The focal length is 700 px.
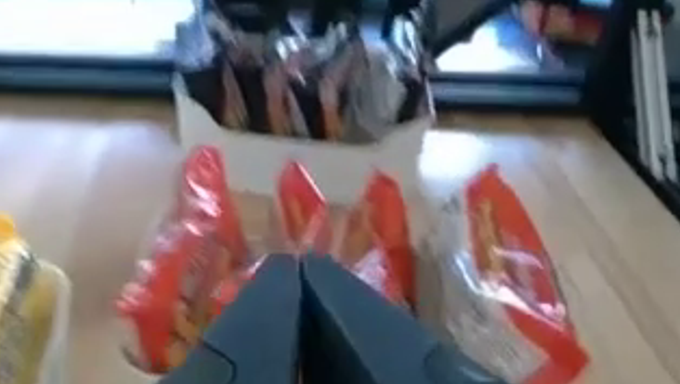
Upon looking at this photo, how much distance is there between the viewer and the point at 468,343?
31.8 cm

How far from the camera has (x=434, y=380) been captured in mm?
69

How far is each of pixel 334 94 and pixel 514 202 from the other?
20.3cm

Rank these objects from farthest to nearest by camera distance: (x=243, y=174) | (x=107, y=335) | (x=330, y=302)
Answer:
(x=243, y=174) → (x=107, y=335) → (x=330, y=302)

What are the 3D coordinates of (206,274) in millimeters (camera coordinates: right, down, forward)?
(-63, 38, 323)

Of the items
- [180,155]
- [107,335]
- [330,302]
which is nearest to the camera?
[330,302]

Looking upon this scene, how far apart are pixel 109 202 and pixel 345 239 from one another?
0.795 feet

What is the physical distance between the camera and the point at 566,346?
11.72 inches

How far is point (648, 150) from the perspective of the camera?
2.213 feet

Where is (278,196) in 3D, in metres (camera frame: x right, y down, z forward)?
(-0.036, 0.002, 0.397)

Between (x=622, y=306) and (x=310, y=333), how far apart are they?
46.7 centimetres

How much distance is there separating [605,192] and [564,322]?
36.1cm

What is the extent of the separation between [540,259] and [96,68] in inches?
20.21

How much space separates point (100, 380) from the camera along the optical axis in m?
0.390

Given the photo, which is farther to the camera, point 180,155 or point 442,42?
point 442,42

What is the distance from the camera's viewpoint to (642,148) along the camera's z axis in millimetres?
682

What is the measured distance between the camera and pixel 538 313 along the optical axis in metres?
0.308

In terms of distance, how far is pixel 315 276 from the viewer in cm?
9.7

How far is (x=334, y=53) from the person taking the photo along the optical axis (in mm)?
546

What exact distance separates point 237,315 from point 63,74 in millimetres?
661

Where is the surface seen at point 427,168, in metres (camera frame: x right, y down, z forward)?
(0.074, -0.022, 0.638)

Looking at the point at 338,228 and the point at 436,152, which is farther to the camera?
the point at 436,152

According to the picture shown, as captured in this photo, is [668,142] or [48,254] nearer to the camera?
[48,254]
